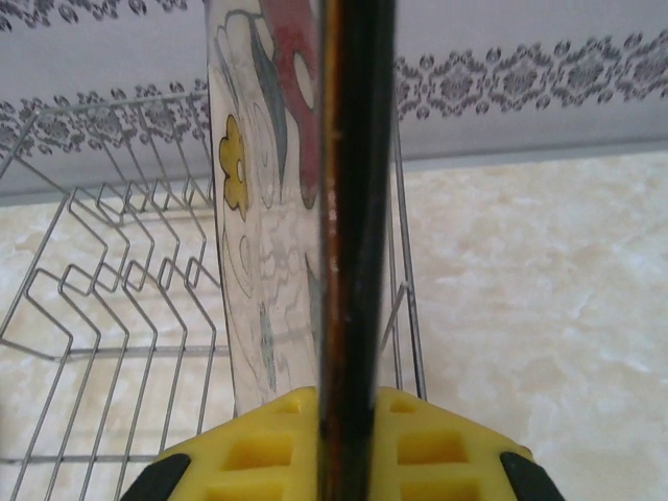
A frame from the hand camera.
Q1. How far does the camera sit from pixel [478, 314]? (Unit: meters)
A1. 0.343 m

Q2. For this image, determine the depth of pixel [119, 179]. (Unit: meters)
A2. 0.488 m

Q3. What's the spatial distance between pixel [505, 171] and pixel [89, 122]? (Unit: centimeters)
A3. 43.5 cm

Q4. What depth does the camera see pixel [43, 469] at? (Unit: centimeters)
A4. 31.5 cm

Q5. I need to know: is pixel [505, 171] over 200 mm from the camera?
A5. Yes

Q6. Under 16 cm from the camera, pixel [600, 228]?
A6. No

